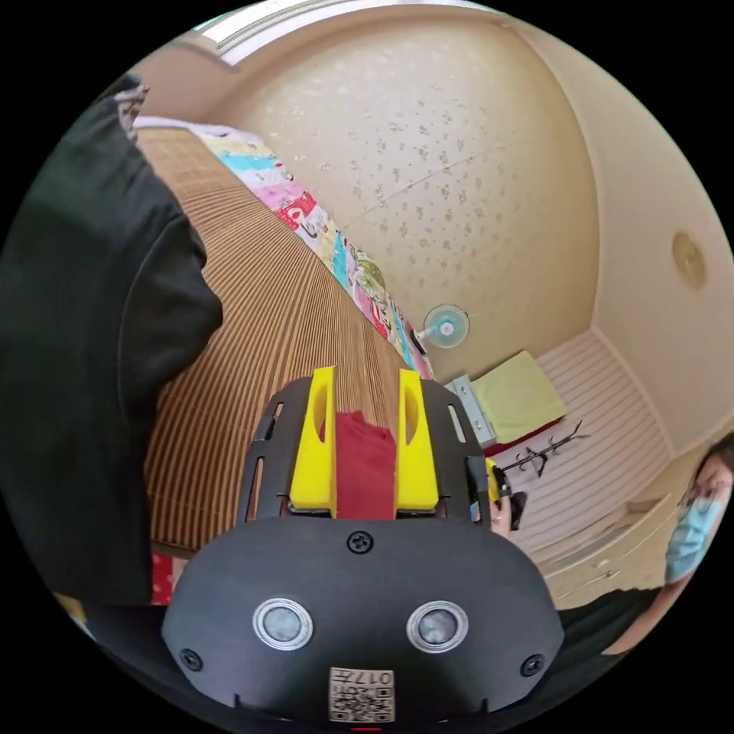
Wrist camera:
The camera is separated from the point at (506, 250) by 151.5 cm.
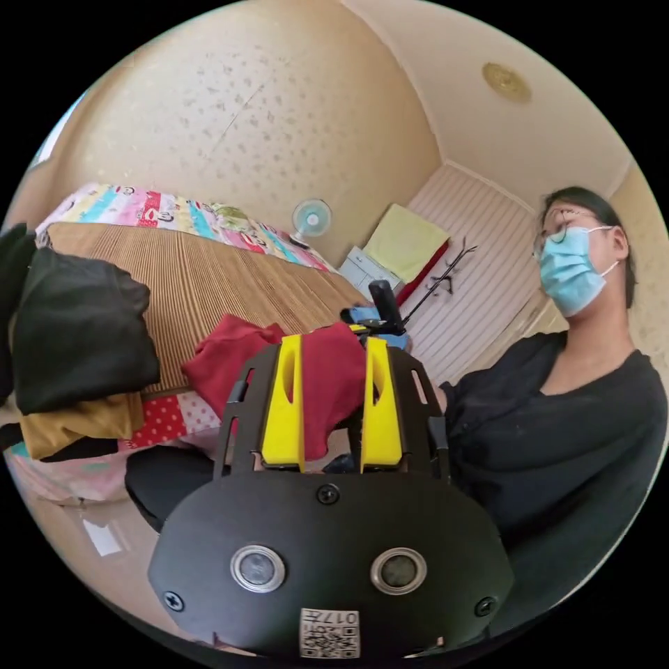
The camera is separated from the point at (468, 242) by 221.4 cm.
